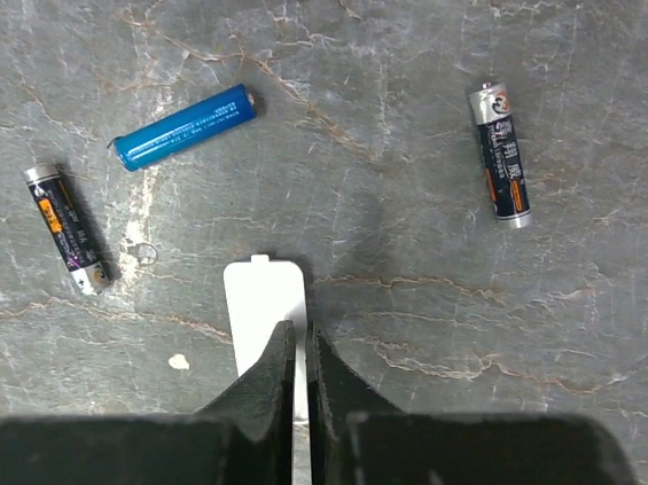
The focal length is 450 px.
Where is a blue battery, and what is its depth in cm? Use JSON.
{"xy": [231, 108], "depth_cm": 12.6}
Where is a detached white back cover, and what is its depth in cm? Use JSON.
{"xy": [264, 287], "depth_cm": 15.0}
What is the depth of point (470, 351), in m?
0.157
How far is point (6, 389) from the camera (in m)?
0.167
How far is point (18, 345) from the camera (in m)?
0.161
